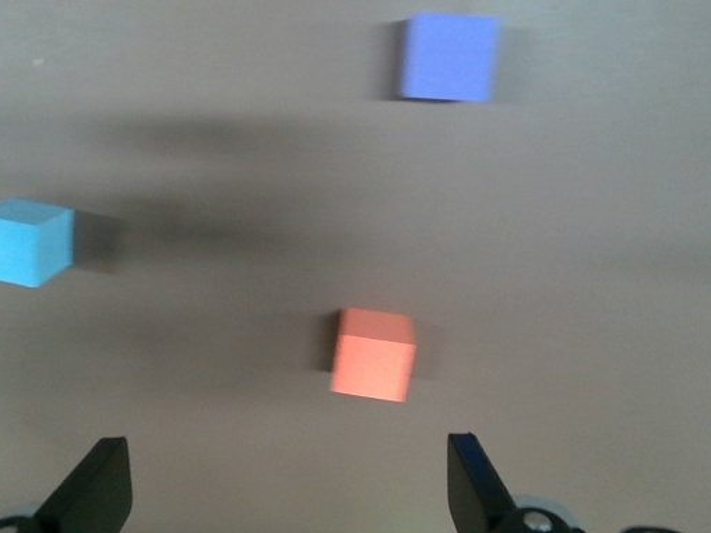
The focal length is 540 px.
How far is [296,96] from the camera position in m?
0.46

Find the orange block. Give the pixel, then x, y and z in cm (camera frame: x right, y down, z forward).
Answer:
(373, 353), at (1.5, 7.7, 48.6)

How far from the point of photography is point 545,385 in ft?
1.85

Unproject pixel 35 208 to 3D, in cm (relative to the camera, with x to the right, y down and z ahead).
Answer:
(-29.9, -5.4, 48.5)

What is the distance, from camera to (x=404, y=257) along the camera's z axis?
51.4 centimetres

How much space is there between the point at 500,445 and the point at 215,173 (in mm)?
408

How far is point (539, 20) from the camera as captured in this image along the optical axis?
0.44 metres

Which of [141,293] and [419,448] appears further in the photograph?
[419,448]

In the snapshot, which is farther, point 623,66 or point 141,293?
point 141,293

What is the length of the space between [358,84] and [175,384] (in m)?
0.36

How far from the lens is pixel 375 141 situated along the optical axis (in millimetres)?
475

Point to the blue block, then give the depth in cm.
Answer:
[21,240], 45.1 cm

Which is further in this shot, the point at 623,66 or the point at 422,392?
the point at 422,392

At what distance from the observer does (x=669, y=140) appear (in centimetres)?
47.2

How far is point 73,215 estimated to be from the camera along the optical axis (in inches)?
19.89

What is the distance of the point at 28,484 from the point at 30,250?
1.110 ft

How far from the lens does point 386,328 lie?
0.51 meters

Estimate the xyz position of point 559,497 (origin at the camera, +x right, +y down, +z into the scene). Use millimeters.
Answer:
(224, 254, 614)

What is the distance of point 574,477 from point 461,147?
385mm

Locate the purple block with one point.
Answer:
(450, 57)
